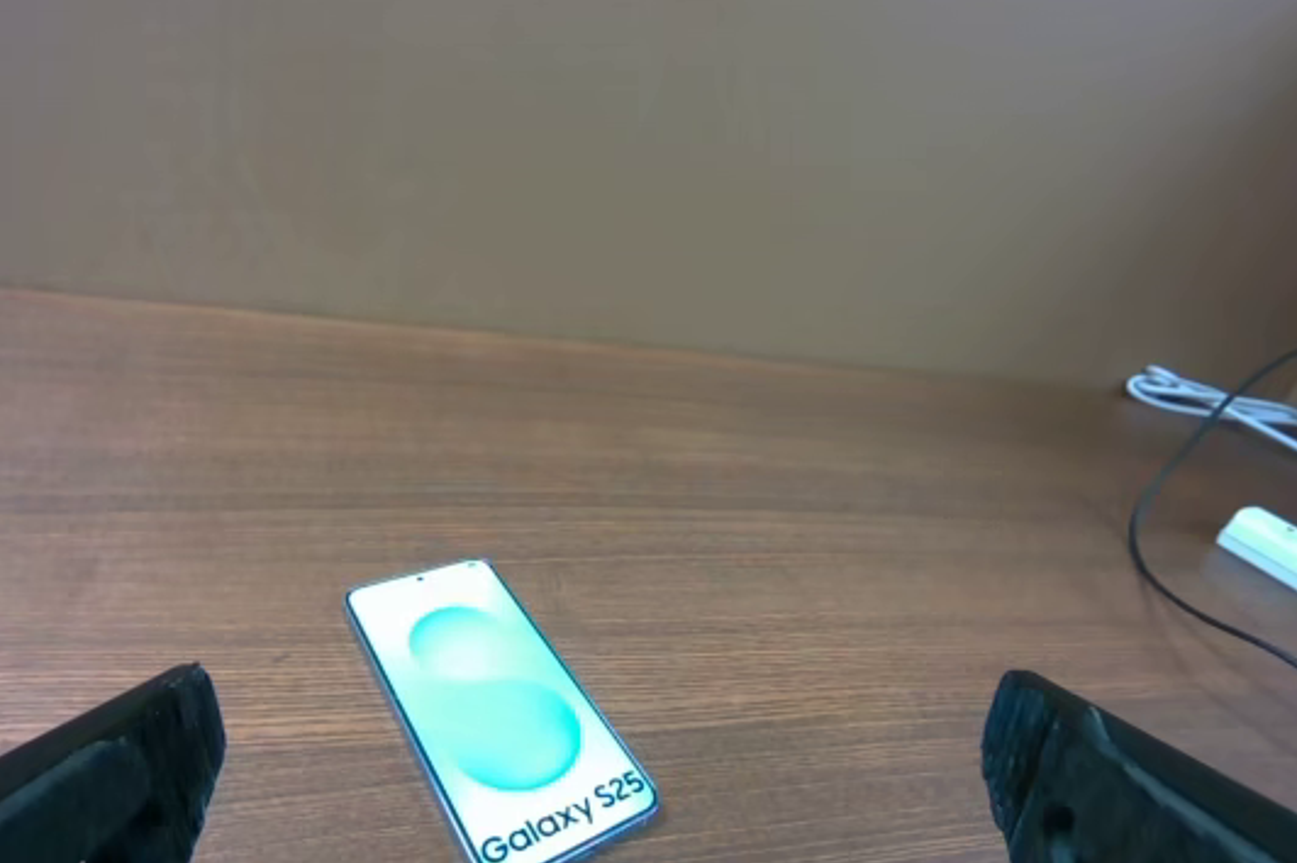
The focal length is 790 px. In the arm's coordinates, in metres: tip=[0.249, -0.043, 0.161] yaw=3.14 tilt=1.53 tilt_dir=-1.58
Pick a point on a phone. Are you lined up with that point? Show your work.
Phone: at (547, 791)
Spot straight below the gripper: below the picture
Offset right in the picture ≈ 0.012 m
Offset up in the picture ≈ 0.115 m
Picture right, in the arm's axes = (cos(yaw), sin(yaw)) = (cos(3.14), sin(3.14)) = (-1.000, 0.002)
Picture up, in the arm's axes = (-sin(yaw), cos(yaw)) = (-0.002, -1.000)
Move = offset right × picture right + offset up × picture up = 0.012 × (-1.000, 0.002) + 0.115 × (-0.002, -1.000) = (-0.012, -0.115) m
Goal = tip + move = (0.249, -0.043) + (-0.012, -0.115) = (0.237, -0.158) m
Length of the move = √((-0.012)² + (-0.115)²) = 0.116 m
Lined up (within 0.02 m)? 0.116 ≥ 0.02, so no
